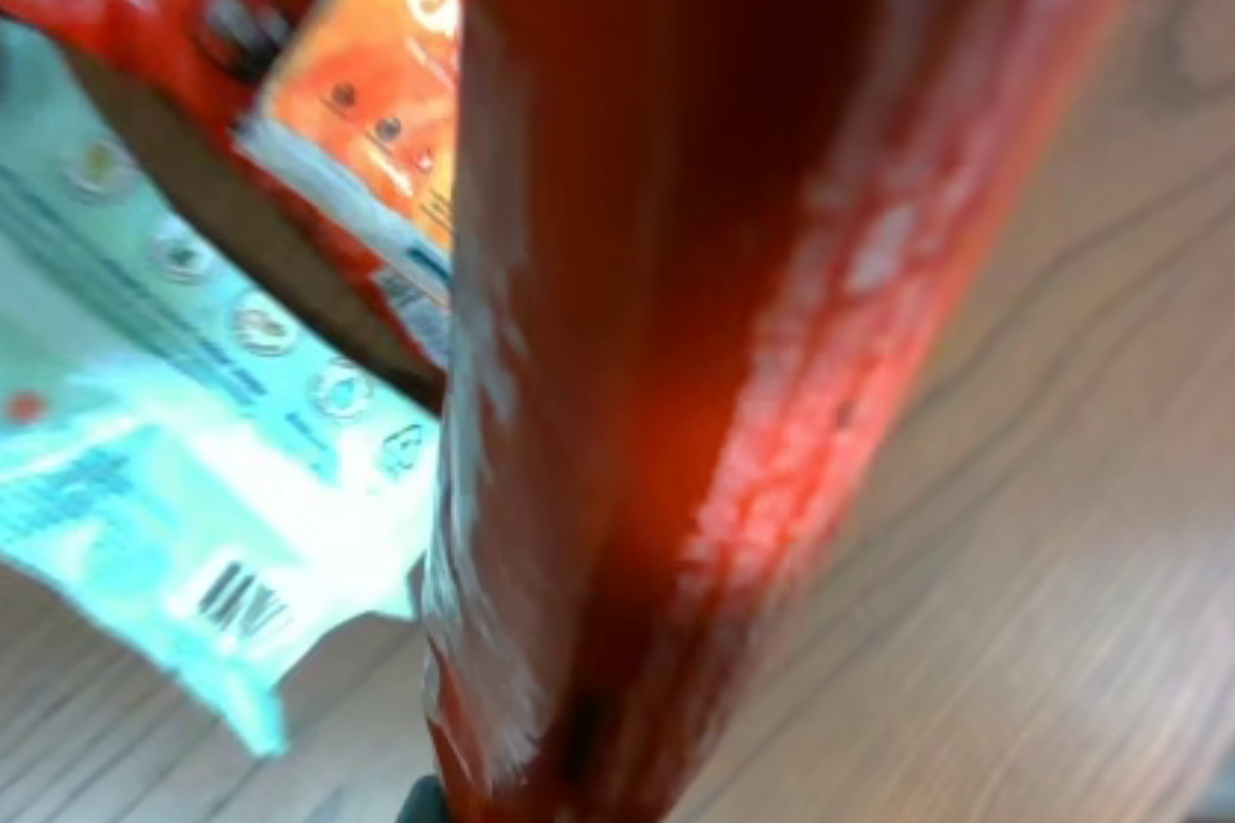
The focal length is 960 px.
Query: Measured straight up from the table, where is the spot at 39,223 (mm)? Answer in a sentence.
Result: Its height is 30 mm.
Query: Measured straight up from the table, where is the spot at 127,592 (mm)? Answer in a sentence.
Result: Its height is 21 mm.
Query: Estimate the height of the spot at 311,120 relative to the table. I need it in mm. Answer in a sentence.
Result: Its height is 60 mm.
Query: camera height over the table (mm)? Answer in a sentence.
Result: The camera is at 206 mm.
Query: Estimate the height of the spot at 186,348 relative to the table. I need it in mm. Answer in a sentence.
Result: Its height is 31 mm.
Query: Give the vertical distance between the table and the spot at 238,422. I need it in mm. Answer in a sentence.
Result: It's 29 mm up.
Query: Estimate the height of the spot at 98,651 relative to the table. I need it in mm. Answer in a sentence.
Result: It's 0 mm up.
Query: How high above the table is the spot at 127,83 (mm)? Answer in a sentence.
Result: It's 24 mm up.
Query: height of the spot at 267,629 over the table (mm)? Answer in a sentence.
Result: It's 24 mm up.
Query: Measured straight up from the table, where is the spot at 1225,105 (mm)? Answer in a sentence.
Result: Its height is 0 mm.
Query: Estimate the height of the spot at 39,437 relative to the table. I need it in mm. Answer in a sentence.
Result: Its height is 24 mm.
